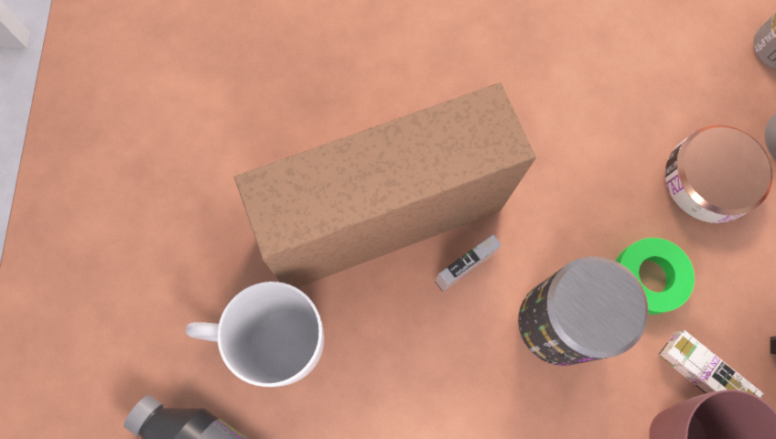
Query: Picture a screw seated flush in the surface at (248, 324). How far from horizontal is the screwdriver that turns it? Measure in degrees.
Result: 7°.
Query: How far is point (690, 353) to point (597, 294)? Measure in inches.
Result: 5.6 inches.
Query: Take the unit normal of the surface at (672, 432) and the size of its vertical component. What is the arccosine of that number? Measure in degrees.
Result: 83°.
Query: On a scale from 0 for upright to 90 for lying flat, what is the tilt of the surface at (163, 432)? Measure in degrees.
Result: 57°.
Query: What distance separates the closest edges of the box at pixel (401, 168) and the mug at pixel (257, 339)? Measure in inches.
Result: 0.3 inches.
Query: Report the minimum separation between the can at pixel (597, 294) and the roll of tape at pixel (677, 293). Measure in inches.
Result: 0.9 inches.
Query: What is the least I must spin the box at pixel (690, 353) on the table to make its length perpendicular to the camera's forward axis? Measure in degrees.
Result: 41°.
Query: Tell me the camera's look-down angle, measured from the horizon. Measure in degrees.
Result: 75°.
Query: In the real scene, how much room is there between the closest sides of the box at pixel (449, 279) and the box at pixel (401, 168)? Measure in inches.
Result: 0.9 inches.
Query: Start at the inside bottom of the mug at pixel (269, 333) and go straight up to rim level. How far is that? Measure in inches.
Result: 3.7 inches.
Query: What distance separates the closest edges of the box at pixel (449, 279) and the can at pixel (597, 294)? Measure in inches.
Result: 1.8 inches.
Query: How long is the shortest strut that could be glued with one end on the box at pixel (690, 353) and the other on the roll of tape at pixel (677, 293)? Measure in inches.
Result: 0.7 inches.
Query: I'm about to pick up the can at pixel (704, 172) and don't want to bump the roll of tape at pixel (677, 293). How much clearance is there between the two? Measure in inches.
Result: 1.5 inches.
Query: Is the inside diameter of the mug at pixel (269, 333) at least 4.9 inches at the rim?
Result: No.
